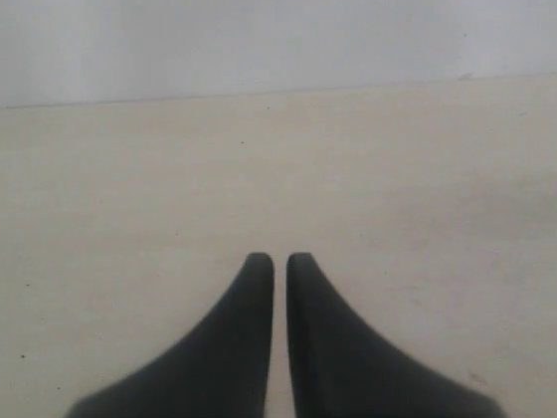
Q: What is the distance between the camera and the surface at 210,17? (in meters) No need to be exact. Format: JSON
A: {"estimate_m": 0.54}
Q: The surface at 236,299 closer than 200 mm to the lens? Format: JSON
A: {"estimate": true}
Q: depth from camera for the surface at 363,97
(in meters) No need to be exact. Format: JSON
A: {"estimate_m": 0.61}
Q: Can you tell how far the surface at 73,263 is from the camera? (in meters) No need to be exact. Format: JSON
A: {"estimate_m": 0.38}
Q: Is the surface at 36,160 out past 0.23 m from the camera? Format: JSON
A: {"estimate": true}
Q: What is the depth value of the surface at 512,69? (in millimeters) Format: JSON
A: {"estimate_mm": 639}
